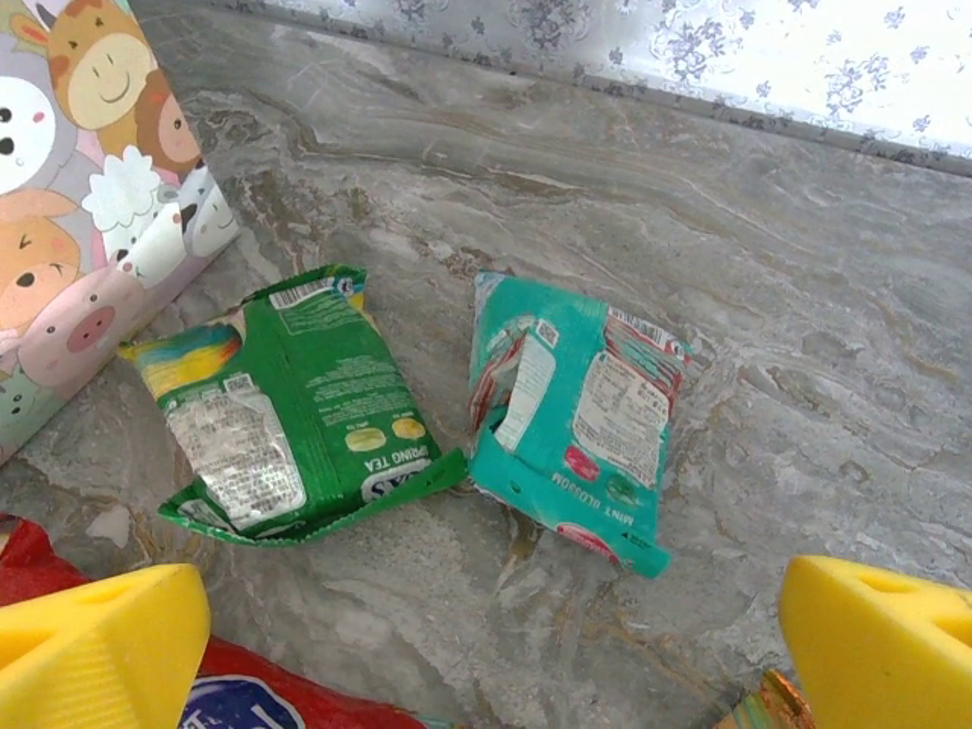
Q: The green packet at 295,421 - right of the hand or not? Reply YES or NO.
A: NO
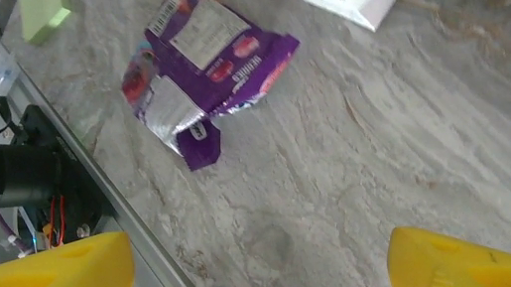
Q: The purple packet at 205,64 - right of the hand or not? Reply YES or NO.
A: NO
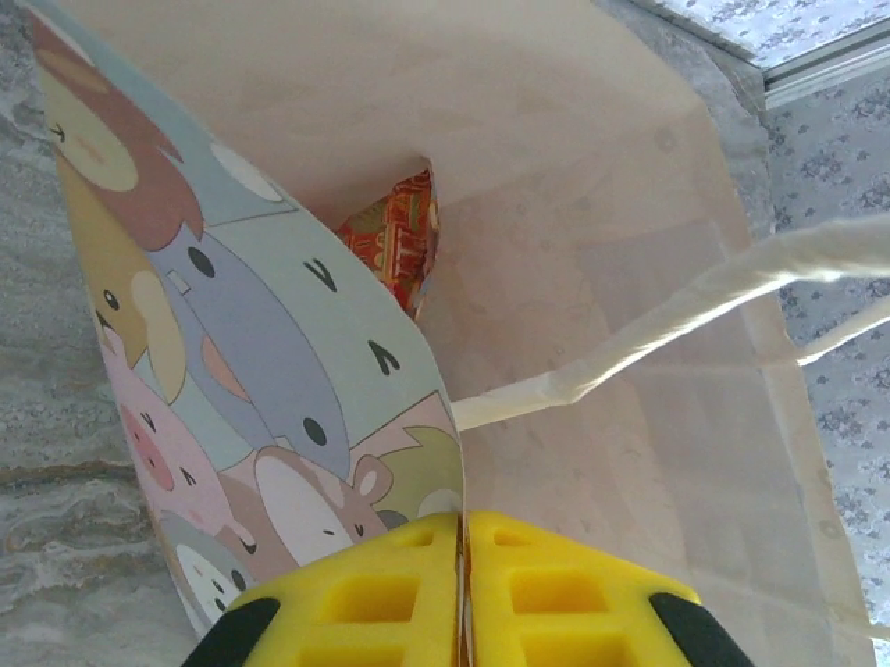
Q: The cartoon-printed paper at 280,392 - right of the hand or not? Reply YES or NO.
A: NO
